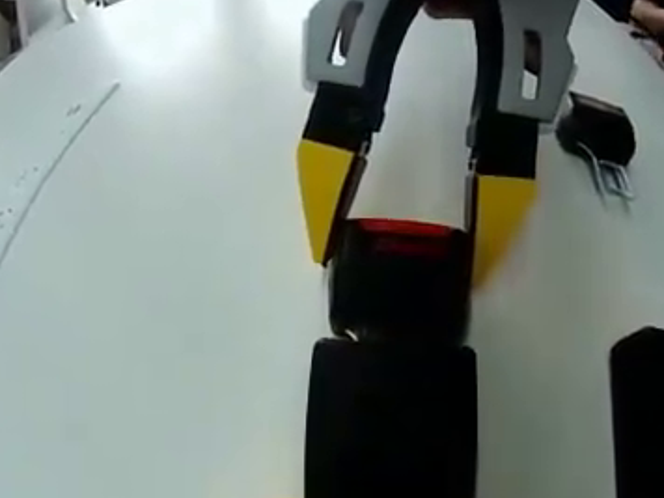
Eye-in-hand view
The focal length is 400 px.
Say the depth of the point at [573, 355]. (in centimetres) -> about 13.3 cm
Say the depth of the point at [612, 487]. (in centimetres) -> about 9.9 cm
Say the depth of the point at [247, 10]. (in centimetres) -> about 36.6 cm
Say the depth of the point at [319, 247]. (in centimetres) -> about 14.8 cm
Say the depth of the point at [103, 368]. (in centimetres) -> about 14.5 cm
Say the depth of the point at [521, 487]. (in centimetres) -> about 10.6 cm
